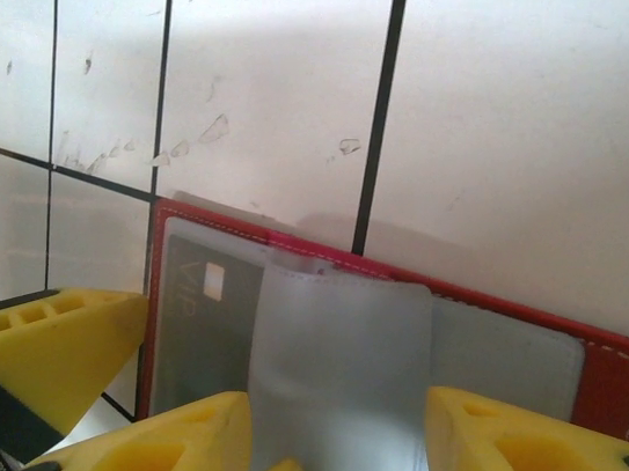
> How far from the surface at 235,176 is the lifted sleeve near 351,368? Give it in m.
0.076 metres
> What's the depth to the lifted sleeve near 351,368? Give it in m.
0.108 metres
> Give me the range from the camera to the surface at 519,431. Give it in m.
0.069 metres
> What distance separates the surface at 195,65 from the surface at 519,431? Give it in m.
0.150 metres
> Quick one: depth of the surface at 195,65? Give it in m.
0.163 metres
